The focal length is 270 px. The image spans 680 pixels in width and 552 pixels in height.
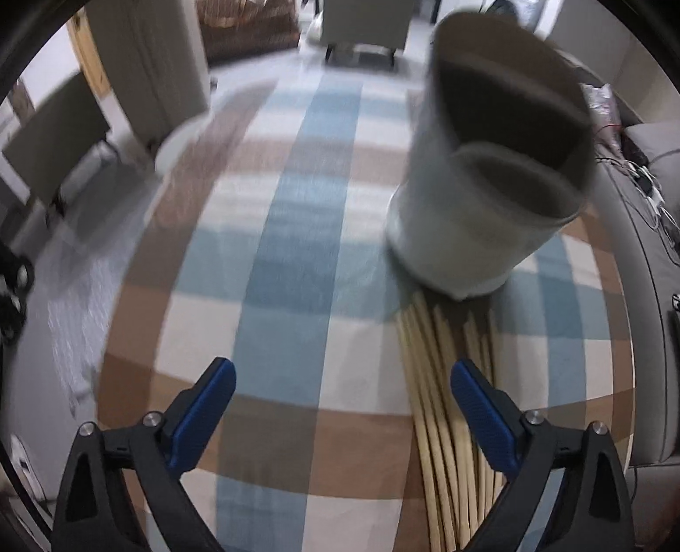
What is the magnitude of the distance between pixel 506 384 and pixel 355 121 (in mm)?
275

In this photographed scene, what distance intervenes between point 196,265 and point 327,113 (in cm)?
20.7

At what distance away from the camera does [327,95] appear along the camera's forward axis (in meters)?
0.275

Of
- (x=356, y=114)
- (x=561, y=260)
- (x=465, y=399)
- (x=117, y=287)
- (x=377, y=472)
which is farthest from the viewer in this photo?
(x=356, y=114)

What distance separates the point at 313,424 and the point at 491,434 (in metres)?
0.099

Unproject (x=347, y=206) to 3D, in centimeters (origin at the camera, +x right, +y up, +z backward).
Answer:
(0.5, 5.2, -19.9)

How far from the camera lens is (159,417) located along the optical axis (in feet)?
0.205

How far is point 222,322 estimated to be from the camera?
157 millimetres

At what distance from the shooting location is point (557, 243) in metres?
0.203

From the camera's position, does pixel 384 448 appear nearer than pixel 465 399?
No

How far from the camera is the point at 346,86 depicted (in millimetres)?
289

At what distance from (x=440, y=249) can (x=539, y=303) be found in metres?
0.117

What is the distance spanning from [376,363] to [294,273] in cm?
7.7

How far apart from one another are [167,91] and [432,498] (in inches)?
39.66

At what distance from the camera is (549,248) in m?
0.200

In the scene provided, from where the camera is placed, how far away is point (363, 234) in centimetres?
18.9

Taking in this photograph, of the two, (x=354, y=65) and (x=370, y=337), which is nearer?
(x=370, y=337)

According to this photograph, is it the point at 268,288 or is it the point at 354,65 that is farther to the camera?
the point at 354,65

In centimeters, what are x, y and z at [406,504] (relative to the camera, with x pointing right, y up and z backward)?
(4.0, -13.5, -11.4)

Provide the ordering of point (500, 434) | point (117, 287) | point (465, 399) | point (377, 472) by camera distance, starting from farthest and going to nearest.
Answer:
point (117, 287) → point (377, 472) → point (465, 399) → point (500, 434)

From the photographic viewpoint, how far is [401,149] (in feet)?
0.768

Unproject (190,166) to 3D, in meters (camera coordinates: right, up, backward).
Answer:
(-0.143, 0.107, -0.216)

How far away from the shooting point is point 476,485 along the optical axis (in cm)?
11.8
